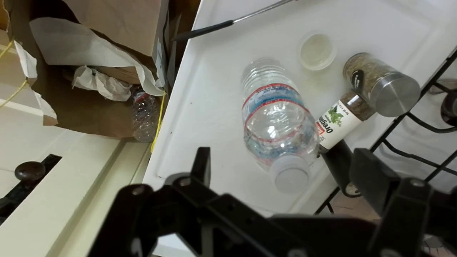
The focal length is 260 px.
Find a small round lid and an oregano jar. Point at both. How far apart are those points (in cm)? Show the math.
Small round lid: pixel (316, 51), depth ~ 32.4 cm
Oregano jar: pixel (337, 123), depth ~ 34.1 cm
Offset in the image plane ~ 9.4 cm
Depth offset = 34.1 - 32.4 = 1.7 cm
Distance = sqrt(offset in the image plane**2 + depth offset**2) = sqrt(9.4**2 + 1.7**2) = 9.6 cm
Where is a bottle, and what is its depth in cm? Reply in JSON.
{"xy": [275, 117], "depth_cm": 20.8}
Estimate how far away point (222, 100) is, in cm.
36.8
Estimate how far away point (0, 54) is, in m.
1.060
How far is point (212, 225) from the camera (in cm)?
9.2
